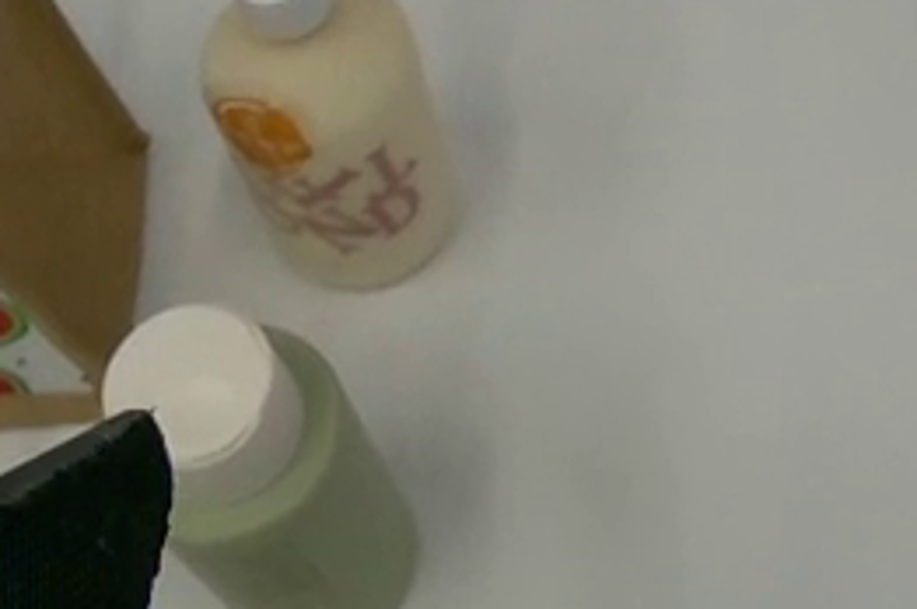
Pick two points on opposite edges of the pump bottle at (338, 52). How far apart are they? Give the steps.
Real size ~ 7.6 cm
Edge pixels: (211, 117), (408, 18)
Size in the image = sqrt((408 - 211)**2 + (117 - 18)**2) = 220 px
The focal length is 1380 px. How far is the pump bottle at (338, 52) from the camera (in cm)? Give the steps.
Depth = focal length * real size / size in the image = 1380 * 7.6 / 220 = 47.7 cm
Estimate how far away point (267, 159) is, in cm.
48.2
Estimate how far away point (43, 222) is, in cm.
50.9
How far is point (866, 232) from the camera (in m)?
0.562
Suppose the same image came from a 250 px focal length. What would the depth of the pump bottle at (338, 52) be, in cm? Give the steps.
Depth = focal length * real size / size in the image = 250 * 7.6 / 220 = 8.6 cm
